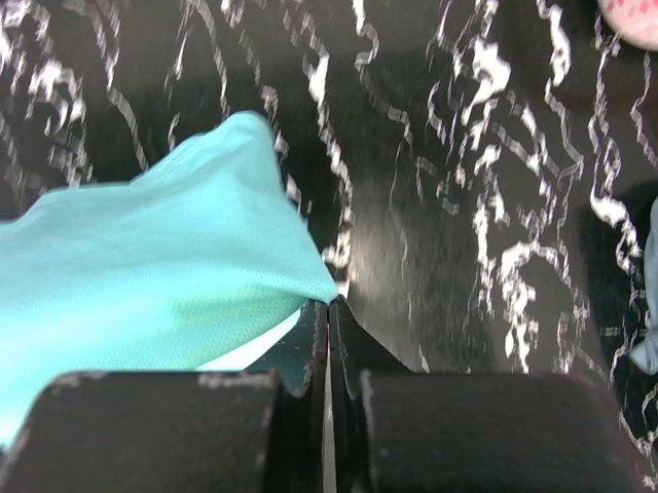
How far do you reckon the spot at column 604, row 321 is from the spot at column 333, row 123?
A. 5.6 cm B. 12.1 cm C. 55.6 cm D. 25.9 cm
D
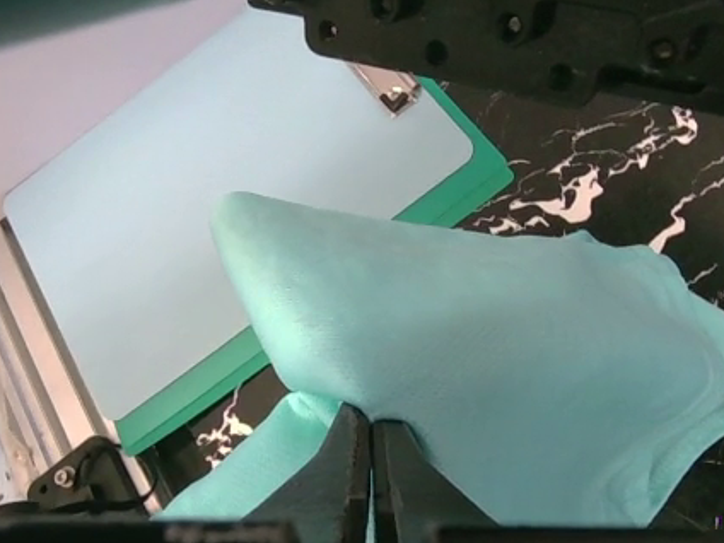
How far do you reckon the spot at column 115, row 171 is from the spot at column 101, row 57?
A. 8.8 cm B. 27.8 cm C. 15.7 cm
A
